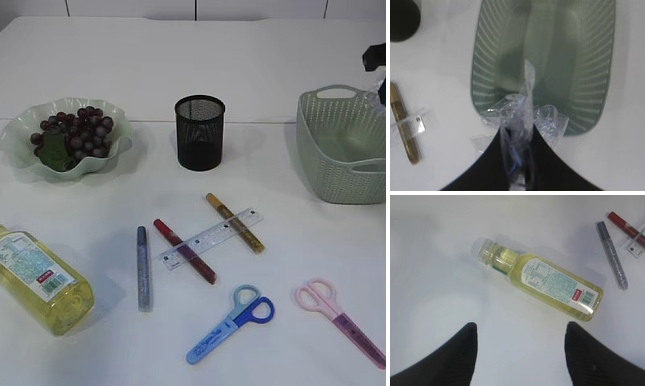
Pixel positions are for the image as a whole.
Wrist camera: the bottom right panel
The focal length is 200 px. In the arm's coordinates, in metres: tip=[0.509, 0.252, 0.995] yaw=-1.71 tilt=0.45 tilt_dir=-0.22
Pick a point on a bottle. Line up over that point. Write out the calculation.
Bottle: pixel (545, 284)
Going straight down, the gripper lands at: (514, 312)
Offset right in the picture ≈ 0.045 m
Offset up in the picture ≈ 0.046 m
Picture right, in the arm's axes = (cos(yaw), sin(yaw)) = (cos(-1.71), sin(-1.71)) = (-0.139, -0.990)
Picture up, in the arm's axes = (-sin(yaw), cos(yaw)) = (0.990, -0.139)
Move = offset right × picture right + offset up × picture up = 0.045 × (-0.139, -0.990) + 0.046 × (0.990, -0.139) = (0.039, -0.051) m
New position = tip + move = (0.509, 0.252) + (0.039, -0.051) = (0.548, 0.201) m
Distance to move = √(0.039² + (-0.051)²) = 0.064 m
Already lined up (within 0.02 m)? 0.064 ≥ 0.02, so no
